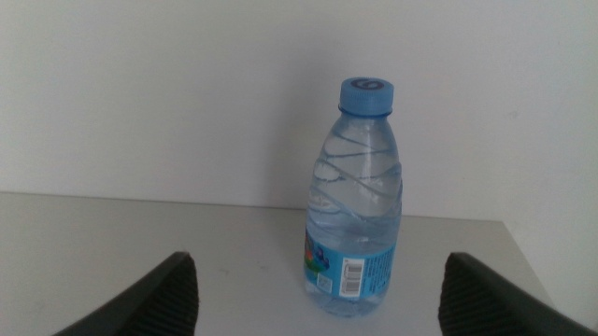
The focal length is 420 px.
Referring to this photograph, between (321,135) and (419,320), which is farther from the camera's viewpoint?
(321,135)

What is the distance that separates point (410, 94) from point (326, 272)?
0.176 meters

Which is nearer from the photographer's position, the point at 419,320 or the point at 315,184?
the point at 315,184

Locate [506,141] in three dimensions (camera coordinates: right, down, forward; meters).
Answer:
(0.193, -0.024, 0.395)

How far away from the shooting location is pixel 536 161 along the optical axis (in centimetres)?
40.6

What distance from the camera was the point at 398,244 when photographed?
400 mm

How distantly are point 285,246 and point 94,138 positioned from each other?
0.209 meters

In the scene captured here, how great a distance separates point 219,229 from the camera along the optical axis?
403mm

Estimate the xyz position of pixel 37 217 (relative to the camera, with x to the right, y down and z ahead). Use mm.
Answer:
(-247, 47, 403)

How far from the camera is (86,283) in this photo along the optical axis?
0.334 m

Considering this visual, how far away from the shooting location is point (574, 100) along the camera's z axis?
0.372 metres

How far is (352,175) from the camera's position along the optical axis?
0.888ft

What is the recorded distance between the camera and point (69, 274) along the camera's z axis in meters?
0.341

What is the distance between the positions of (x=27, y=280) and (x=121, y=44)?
0.671 feet

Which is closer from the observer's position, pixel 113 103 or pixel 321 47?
pixel 321 47

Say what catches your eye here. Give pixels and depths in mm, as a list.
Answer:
- bottle (360, 210): 274 mm

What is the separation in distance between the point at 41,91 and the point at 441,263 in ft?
1.280

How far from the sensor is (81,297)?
321 mm
